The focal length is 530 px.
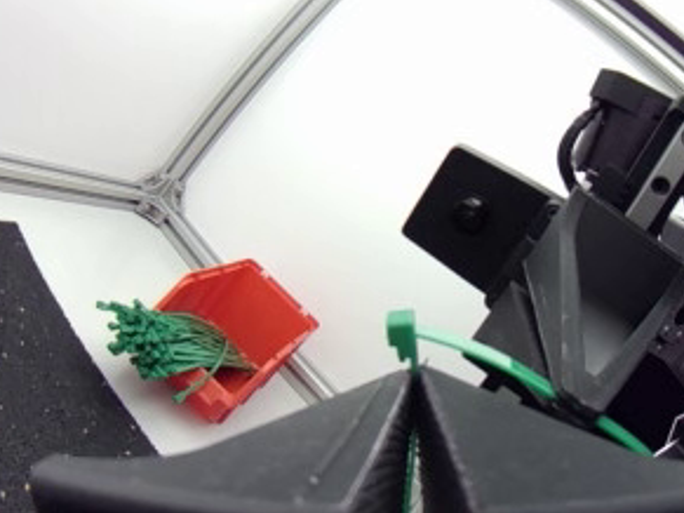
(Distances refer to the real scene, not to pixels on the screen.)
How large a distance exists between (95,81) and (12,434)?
1.692 ft

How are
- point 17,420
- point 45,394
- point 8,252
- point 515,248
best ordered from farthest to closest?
1. point 8,252
2. point 45,394
3. point 17,420
4. point 515,248

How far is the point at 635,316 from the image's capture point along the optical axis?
139mm

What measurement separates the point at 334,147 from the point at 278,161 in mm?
104

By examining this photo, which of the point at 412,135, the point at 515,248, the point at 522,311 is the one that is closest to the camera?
the point at 522,311

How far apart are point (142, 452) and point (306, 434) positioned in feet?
1.586

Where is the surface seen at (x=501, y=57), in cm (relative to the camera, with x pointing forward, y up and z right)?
(76.6, 31.2, 24.4)

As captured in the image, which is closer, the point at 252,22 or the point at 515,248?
the point at 515,248

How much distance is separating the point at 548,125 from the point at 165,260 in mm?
647

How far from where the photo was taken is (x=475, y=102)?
0.780 meters

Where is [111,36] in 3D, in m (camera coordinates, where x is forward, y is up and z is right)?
(0.656, 0.302, -0.332)

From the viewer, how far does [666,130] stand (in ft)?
0.506

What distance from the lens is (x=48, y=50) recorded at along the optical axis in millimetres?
593

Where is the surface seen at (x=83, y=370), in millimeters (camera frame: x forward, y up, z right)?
(505, -118, -273)

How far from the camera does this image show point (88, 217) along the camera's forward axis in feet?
2.540

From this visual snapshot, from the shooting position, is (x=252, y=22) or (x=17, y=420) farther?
(x=252, y=22)

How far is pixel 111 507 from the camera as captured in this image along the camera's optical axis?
41 millimetres

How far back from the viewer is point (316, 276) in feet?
2.850

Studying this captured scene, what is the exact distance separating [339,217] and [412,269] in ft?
0.478

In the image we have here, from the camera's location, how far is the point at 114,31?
2.140ft

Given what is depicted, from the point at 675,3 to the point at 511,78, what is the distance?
0.927ft

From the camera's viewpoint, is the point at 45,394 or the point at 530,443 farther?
the point at 45,394

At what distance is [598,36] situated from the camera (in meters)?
0.712
